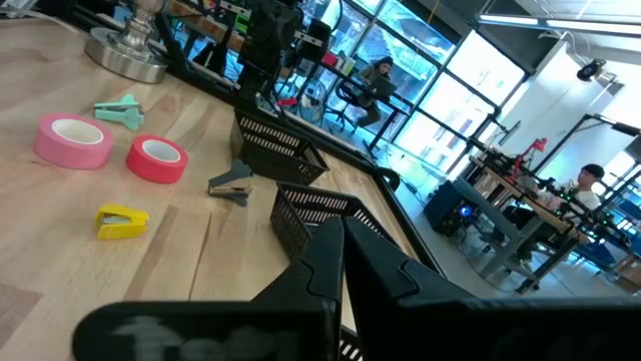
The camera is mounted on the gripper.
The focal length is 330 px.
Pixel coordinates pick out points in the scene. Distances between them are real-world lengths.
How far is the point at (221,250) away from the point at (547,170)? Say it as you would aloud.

four hundred twenty-five centimetres

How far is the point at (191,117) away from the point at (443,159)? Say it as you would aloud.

four hundred forty-nine centimetres

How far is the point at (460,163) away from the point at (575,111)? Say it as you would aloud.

one hundred thirty-nine centimetres

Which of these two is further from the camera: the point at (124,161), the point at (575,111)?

the point at (575,111)

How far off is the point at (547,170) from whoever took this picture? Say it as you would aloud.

three hundred sixty-three centimetres

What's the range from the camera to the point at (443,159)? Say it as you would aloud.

four hundred fifty-seven centimetres

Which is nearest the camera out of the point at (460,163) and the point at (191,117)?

the point at (191,117)

